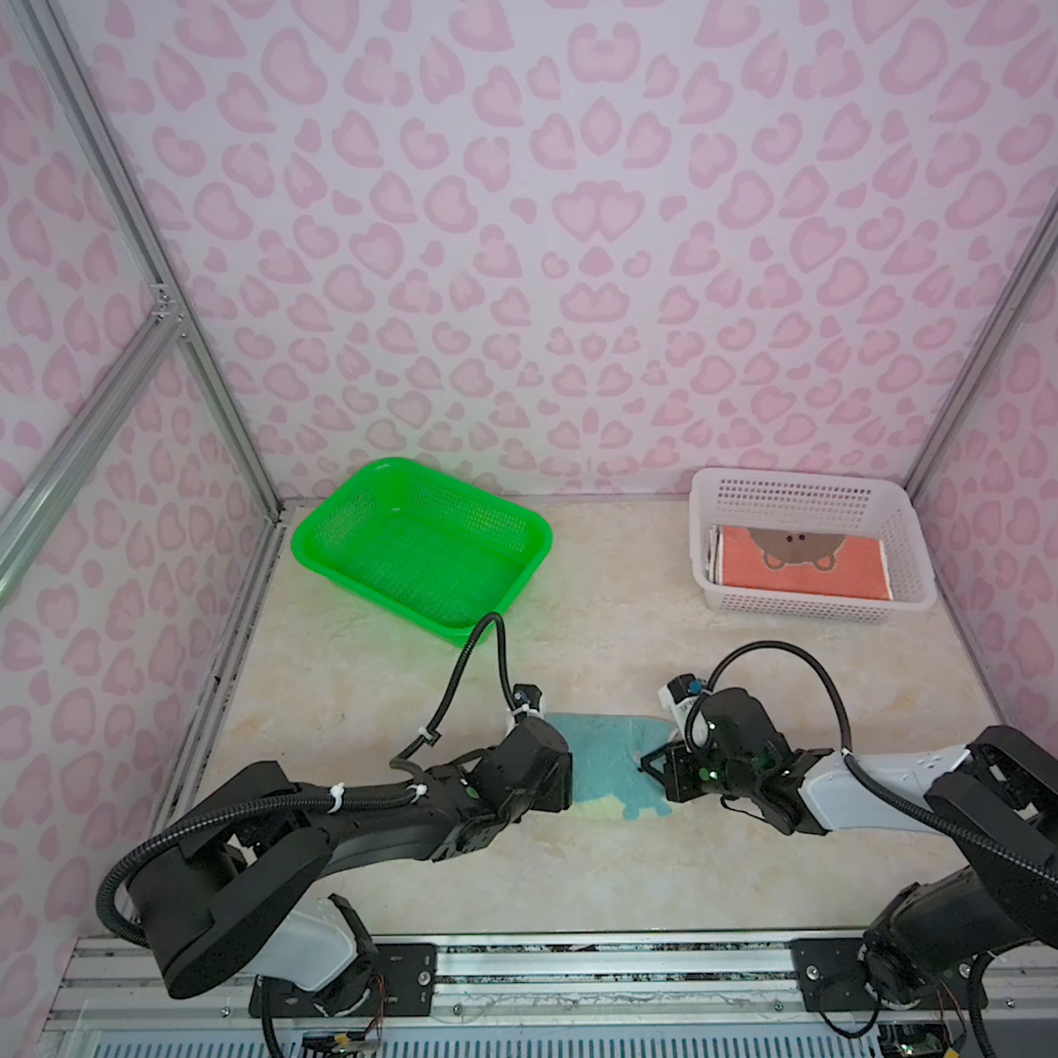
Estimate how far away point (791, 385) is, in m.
1.086
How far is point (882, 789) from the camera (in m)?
0.531
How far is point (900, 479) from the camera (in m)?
1.245
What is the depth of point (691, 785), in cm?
80.8
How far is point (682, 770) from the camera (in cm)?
81.6
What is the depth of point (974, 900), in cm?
52.3
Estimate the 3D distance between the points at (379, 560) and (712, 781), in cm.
65.3
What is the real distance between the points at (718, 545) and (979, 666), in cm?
44.8
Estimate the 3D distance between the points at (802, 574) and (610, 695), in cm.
36.2
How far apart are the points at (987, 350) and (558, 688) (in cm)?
82.2
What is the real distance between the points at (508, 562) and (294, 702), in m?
0.392
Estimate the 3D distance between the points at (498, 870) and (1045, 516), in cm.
89.6
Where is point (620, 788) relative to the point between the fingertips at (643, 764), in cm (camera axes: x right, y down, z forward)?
-3.4, 2.2, -3.3
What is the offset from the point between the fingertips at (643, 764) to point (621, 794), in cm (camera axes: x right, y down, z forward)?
-3.4, 2.4, -4.5
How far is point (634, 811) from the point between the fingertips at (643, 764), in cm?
7.1
